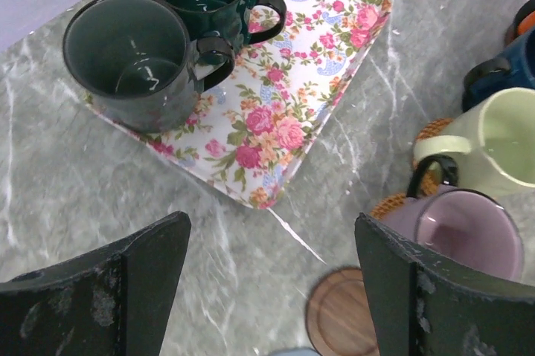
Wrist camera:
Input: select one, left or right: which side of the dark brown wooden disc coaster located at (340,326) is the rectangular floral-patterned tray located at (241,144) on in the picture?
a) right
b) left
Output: b
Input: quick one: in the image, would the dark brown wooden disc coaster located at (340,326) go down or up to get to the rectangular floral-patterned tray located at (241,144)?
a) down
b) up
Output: b
